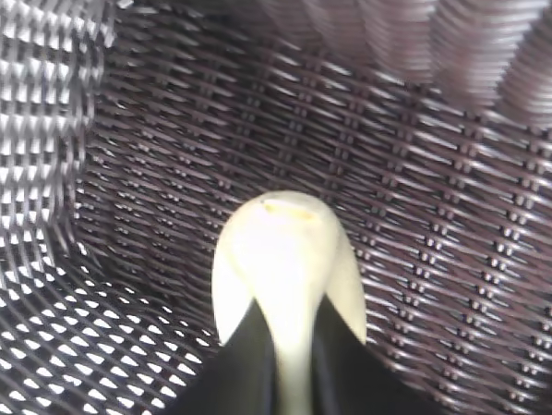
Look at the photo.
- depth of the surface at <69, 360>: 18.1 centimeters
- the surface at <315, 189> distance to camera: 19.4 centimeters
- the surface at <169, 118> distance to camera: 20.5 centimeters
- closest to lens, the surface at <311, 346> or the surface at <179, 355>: the surface at <311, 346>
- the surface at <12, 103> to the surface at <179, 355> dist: 11.6 centimeters
